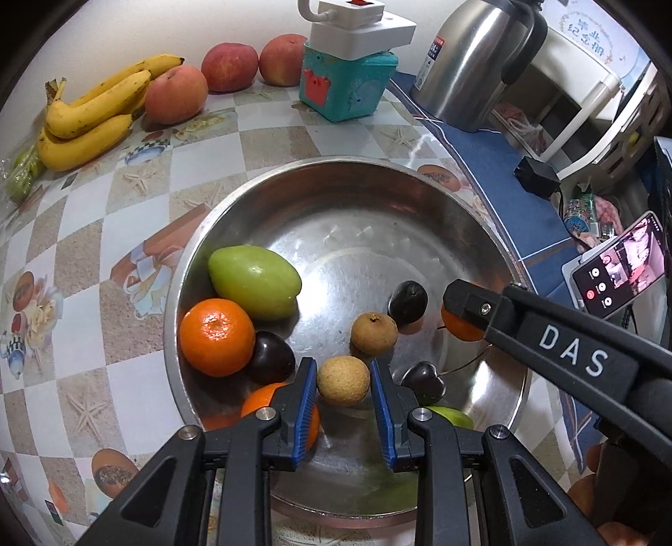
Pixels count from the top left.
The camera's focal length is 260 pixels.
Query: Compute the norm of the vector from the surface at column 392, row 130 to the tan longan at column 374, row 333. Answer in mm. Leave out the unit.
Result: 239
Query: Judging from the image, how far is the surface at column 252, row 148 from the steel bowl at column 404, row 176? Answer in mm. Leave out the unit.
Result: 135
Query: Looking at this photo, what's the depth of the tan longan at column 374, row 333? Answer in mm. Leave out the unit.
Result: 138
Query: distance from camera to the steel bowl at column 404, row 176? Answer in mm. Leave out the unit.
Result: 185
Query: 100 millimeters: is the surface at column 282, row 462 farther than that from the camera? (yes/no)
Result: No.
